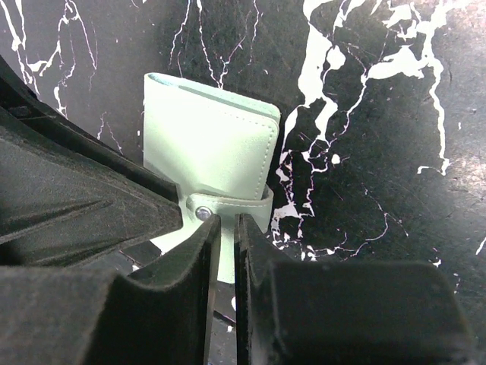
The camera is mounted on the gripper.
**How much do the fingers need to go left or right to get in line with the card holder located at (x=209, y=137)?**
left 0.008 m

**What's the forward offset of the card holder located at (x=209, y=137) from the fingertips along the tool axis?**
about 0.027 m

